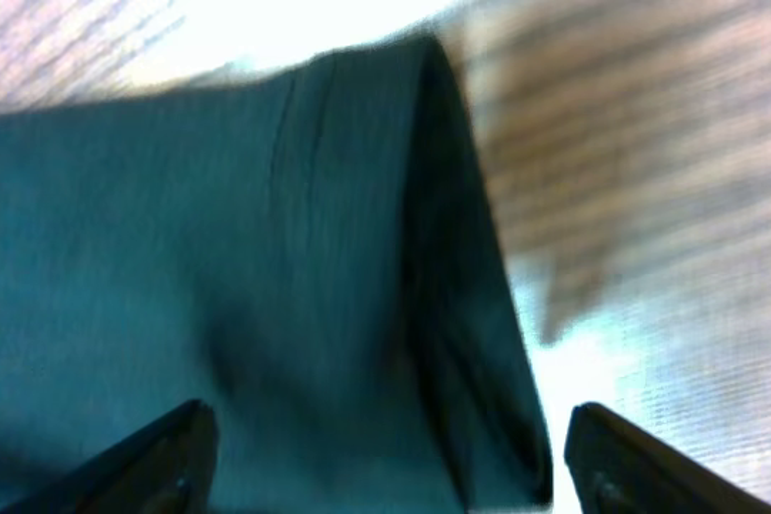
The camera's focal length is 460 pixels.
[request] Say whether the black garment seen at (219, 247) is less than 1 in from the pincer tips.
[reply] No
